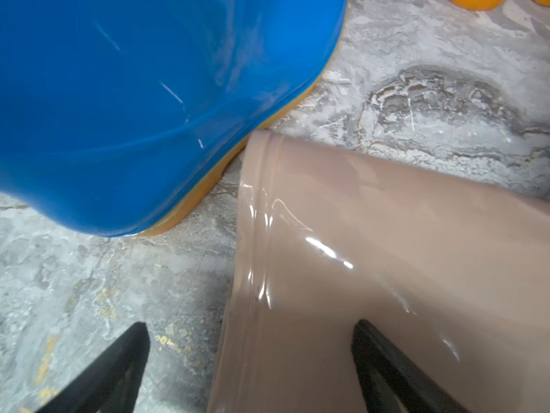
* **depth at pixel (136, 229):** 0.107m
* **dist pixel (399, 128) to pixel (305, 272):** 0.135m
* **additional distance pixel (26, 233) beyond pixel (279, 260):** 0.024m
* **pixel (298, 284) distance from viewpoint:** 0.106m
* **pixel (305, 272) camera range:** 0.106m
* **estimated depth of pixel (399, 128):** 0.181m
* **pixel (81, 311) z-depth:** 0.124m
